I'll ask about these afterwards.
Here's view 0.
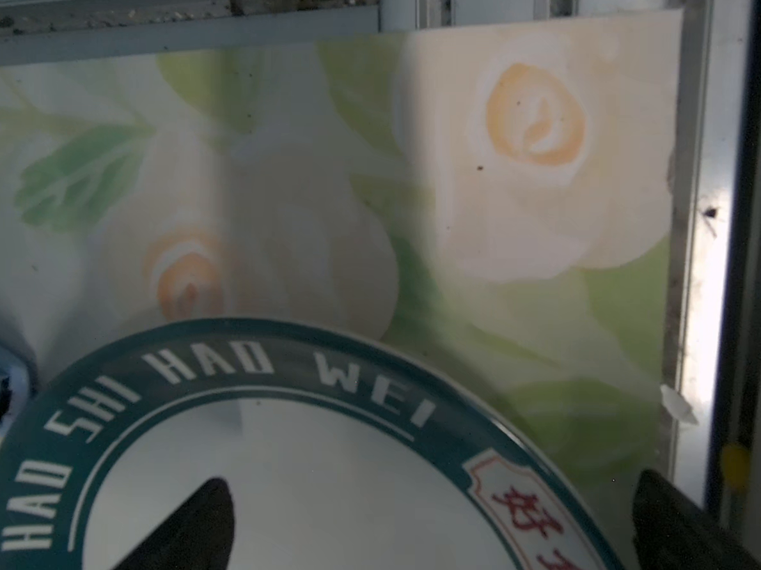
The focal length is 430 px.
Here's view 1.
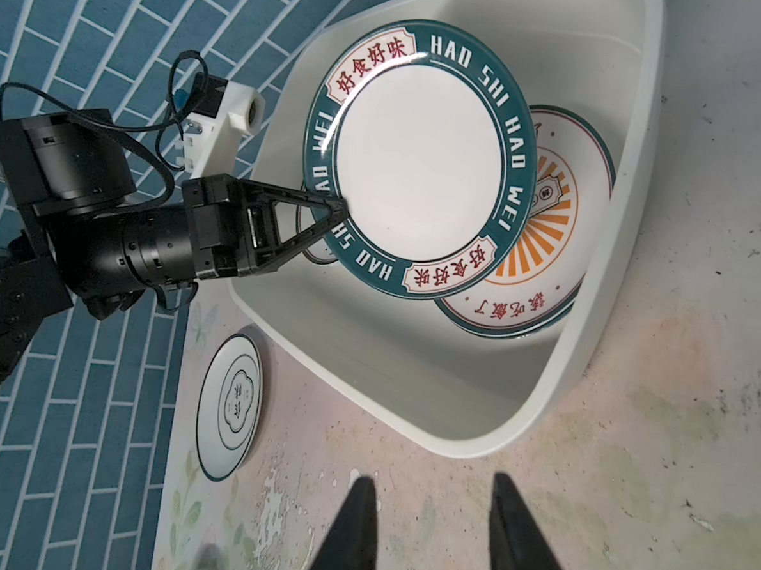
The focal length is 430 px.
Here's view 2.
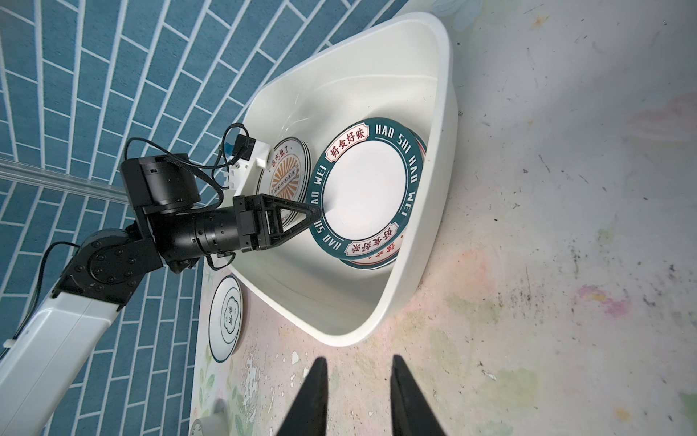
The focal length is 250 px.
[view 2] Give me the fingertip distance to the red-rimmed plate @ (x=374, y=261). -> 20.6 cm.
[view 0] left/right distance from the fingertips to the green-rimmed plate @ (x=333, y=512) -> Left: 2.3 cm.
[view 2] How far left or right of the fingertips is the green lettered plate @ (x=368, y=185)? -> Right: 2.4 cm.
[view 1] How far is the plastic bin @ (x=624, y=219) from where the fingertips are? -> 18.2 cm.
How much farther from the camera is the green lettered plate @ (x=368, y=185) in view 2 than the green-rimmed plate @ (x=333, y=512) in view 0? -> 22.3 cm.
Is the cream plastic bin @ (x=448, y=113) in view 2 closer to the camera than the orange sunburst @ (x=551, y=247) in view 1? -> Yes.
